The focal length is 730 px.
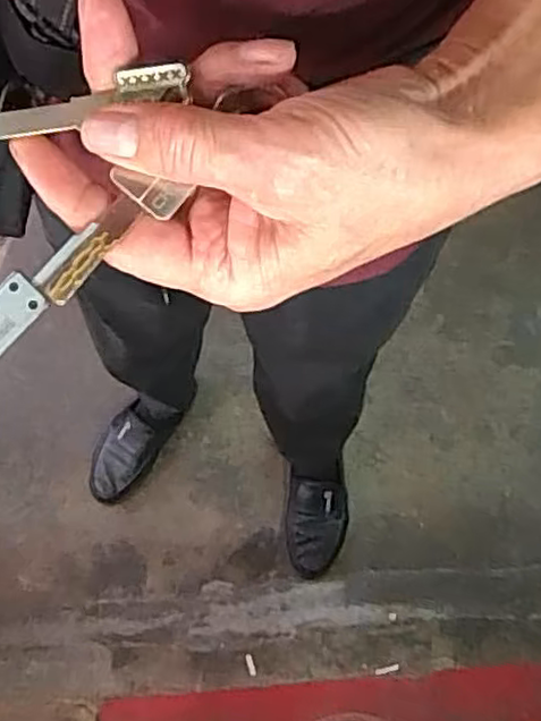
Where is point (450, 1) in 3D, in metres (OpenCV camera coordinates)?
(0.069, -0.140, 0.296)

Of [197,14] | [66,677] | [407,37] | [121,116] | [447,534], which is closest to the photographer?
[121,116]

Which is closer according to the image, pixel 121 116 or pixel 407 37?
pixel 121 116

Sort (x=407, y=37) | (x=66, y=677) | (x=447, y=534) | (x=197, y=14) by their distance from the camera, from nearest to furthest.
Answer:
(x=197, y=14) → (x=407, y=37) → (x=66, y=677) → (x=447, y=534)

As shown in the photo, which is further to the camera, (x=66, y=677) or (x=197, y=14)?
(x=66, y=677)

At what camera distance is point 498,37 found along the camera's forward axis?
0.245 m

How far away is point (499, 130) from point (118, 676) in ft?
3.639

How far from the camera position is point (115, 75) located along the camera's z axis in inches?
8.93

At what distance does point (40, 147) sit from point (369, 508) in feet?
3.660

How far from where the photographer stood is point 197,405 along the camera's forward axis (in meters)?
1.260

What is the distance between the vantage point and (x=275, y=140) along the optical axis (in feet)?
0.683

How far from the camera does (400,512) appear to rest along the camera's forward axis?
1.274 m

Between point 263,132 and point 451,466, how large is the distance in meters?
1.169

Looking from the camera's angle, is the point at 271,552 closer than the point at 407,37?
No

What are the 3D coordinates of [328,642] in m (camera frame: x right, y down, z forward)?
(0.088, 0.453, 1.182)

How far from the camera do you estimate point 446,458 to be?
131.2 cm

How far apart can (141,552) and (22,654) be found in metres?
0.246

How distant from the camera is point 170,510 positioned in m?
1.213

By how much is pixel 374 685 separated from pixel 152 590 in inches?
14.92

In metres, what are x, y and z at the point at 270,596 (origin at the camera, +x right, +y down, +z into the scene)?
(-0.004, 0.385, 1.186)

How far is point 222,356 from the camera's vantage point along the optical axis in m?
1.283

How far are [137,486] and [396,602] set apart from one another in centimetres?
46.6

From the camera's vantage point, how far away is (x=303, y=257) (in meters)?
0.228
